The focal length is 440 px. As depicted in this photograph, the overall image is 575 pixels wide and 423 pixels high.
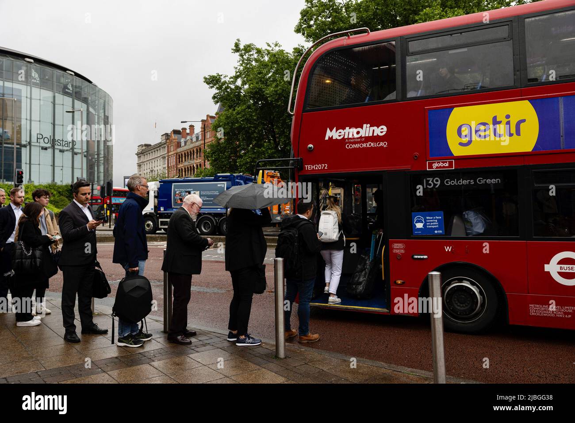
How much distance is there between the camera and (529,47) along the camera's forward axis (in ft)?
17.7

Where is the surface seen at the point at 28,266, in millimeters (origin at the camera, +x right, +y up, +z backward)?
(-3300, -696, -5617)

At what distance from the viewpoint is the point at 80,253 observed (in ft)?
17.4

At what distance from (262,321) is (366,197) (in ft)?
9.46

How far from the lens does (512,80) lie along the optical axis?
5434 mm

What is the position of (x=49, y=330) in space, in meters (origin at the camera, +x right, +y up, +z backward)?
(-3.07, -1.54, -5.69)

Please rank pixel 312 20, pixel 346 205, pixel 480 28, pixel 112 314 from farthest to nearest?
pixel 312 20
pixel 346 205
pixel 480 28
pixel 112 314

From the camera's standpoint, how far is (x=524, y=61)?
5398 millimetres

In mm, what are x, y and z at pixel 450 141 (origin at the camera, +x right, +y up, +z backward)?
(2129, 916, -5758)

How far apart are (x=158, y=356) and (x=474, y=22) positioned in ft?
18.2

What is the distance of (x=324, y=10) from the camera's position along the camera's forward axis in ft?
79.9

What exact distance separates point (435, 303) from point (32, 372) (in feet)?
12.1

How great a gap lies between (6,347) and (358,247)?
5347 mm

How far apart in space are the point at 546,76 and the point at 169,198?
23295 millimetres

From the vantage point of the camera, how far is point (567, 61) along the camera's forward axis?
5176mm

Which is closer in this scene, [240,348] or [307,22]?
[240,348]

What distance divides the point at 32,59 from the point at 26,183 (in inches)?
545

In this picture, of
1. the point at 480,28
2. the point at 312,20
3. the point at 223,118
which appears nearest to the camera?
the point at 480,28

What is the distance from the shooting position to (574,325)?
5.12 m

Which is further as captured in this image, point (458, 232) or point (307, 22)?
point (307, 22)

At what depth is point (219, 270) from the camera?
1281cm

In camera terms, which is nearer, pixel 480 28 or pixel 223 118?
pixel 480 28
